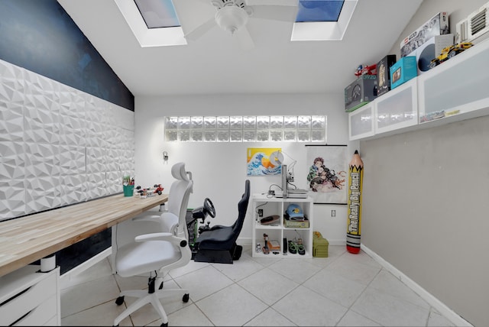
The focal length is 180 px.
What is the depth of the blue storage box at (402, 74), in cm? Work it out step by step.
Opposite edges: (415, 56), (391, 89)
True span: about 40.1 cm
Apparent span = sqrt((415 - 391)^2 + (89 - 56)^2) = 41 px
Depth = focal length * true span / apparent span = 180 * 40.1 / 41 = 176.0 cm
